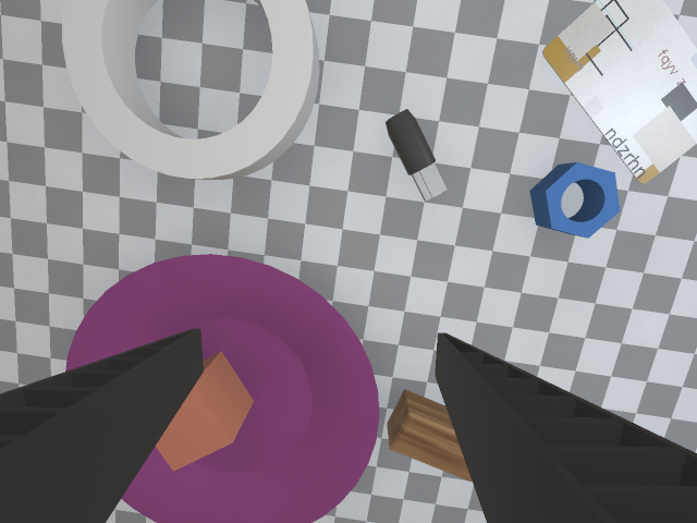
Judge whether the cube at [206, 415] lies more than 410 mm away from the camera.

No

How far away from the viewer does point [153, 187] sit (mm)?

About 196 mm.

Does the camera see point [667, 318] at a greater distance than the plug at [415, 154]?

Yes

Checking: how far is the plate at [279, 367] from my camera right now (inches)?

Its depth is about 8.3 in.

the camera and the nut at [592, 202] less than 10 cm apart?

No

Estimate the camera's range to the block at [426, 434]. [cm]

The block at [426, 434] sits about 19.1 cm away.

